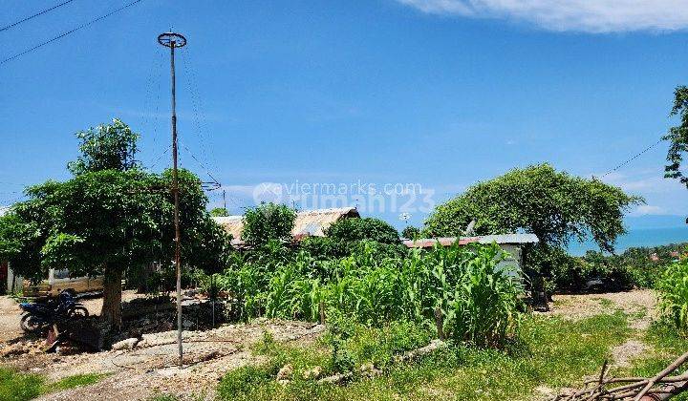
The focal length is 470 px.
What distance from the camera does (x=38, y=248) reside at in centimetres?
1350

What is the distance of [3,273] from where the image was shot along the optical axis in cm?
2575

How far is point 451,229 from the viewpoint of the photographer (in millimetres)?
23234

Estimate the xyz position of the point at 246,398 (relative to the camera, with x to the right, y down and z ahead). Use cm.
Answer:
(-139, 281, 664)

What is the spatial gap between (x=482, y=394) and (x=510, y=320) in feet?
9.28

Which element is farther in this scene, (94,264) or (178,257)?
(94,264)

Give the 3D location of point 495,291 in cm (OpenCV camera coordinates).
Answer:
(288, 173, 892)

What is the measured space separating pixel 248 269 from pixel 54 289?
458 inches

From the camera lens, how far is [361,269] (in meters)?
12.4

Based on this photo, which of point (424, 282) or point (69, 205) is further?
point (69, 205)

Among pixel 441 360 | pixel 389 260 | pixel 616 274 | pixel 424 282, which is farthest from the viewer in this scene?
pixel 616 274

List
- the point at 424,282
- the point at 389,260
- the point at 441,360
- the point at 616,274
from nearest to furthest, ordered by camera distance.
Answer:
the point at 441,360 < the point at 424,282 < the point at 389,260 < the point at 616,274

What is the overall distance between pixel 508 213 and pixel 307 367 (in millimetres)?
18302

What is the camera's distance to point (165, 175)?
1481 centimetres

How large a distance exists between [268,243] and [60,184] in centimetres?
634

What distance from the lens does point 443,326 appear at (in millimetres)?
9109

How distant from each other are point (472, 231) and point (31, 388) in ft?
54.8

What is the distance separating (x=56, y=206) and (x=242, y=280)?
5.41 m

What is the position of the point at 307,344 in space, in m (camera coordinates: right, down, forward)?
(-0.77, 3.00, 9.80)

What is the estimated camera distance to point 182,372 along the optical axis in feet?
27.3

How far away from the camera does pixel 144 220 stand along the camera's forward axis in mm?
13234

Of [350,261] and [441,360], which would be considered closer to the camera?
[441,360]

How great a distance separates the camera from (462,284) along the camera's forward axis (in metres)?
9.16
